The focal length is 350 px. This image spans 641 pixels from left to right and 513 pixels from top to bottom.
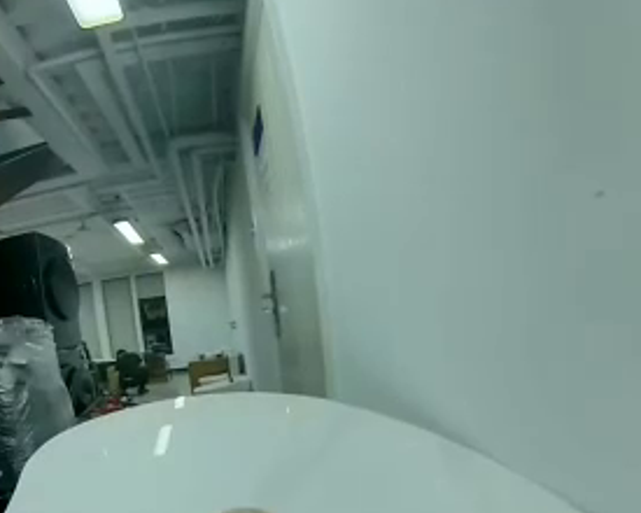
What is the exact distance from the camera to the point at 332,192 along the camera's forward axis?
747mm

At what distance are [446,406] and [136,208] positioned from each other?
9.425 ft

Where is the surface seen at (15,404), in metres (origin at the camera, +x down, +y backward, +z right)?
(0.483, -0.866, -1.083)

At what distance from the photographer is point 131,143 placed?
6.763 feet

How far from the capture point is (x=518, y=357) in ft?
1.021

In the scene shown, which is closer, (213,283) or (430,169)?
(430,169)

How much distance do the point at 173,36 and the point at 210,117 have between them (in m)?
0.836

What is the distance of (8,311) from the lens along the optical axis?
1461mm

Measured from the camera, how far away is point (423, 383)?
18.21 inches

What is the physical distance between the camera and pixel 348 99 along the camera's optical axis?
0.613 m

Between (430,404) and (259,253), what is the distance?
1340mm

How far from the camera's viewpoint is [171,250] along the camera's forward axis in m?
3.032

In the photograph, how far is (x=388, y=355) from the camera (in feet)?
1.826

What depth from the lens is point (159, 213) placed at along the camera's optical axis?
9.205ft

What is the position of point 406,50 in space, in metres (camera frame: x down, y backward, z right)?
(-0.251, -0.437, 0.112)

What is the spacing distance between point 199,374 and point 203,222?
4.680 feet

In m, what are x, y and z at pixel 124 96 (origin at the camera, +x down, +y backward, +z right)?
(-0.845, -1.572, -0.898)

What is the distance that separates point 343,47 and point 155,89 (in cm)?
149.3

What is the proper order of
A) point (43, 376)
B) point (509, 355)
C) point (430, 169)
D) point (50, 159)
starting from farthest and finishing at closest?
point (50, 159)
point (43, 376)
point (430, 169)
point (509, 355)

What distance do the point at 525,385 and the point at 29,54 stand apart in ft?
6.573

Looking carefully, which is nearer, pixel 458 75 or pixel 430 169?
pixel 458 75

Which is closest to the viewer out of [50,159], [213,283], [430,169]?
[430,169]

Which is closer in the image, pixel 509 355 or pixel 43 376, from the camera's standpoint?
pixel 509 355
